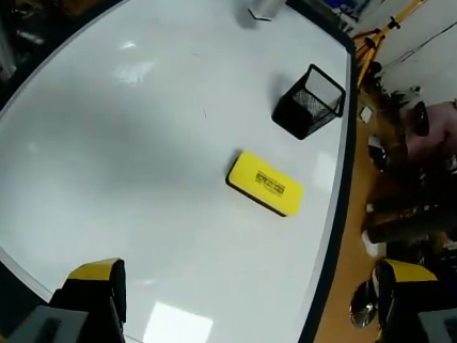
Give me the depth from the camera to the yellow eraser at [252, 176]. 11.8 in.
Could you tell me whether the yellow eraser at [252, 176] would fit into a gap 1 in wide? No.
